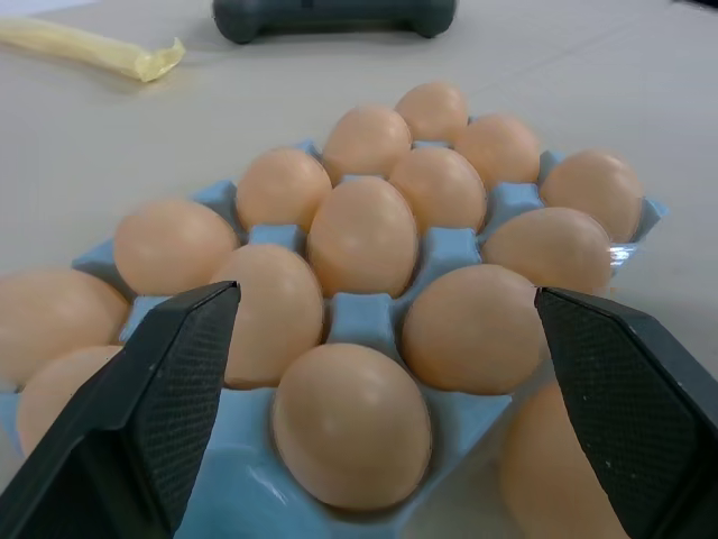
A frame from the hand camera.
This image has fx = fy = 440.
closer to camera (the spot at pixel x=246, y=16 vs the spot at pixel x=281, y=291) ... the spot at pixel x=281, y=291
additional distance the spot at pixel x=412, y=500 beyond the spot at pixel x=220, y=353 ... 0.022 metres
depth at the spot at pixel x=395, y=312 ... 0.151 metres
viewer distance to the spot at pixel x=150, y=266 ... 0.158 metres
range to the spot at pixel x=578, y=255 ... 0.154 metres
